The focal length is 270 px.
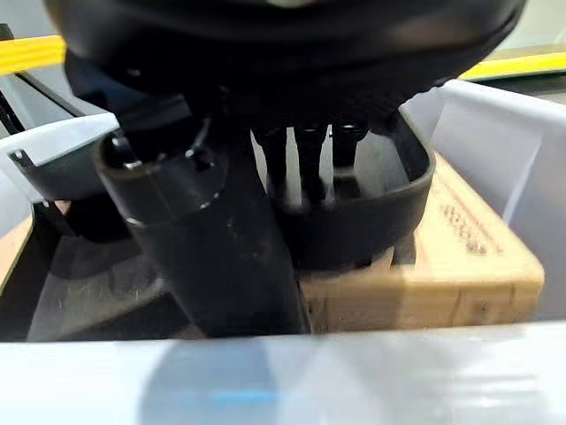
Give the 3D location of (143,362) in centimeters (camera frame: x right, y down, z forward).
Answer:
(-3.2, 3.3, 6.2)

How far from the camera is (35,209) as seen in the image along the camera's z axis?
0.633ft

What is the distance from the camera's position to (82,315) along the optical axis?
0.17 m

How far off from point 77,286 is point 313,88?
0.20m

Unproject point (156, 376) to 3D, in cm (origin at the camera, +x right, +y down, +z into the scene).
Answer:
(-2.8, 3.5, 6.0)

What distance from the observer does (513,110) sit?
186 millimetres

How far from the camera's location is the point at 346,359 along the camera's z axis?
5.8 cm

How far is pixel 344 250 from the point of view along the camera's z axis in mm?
109

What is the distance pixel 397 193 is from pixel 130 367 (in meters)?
0.10

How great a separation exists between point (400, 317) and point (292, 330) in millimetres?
76

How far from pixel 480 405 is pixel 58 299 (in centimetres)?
22.0

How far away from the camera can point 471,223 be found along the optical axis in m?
0.15

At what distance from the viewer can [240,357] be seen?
6.2 centimetres

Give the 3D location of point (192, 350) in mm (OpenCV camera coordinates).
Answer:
(-21, 31, 64)

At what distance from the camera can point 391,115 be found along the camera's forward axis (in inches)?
6.42

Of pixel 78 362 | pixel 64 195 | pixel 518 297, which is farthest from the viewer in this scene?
pixel 64 195

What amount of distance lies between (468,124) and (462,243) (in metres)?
0.15

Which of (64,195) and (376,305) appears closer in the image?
(376,305)

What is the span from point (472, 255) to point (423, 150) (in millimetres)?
55

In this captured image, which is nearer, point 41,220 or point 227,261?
point 227,261

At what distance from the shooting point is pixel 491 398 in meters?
0.05

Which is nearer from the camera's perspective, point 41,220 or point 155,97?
point 155,97

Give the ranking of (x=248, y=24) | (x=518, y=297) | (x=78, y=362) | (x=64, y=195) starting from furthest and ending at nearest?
1. (x=64, y=195)
2. (x=518, y=297)
3. (x=78, y=362)
4. (x=248, y=24)
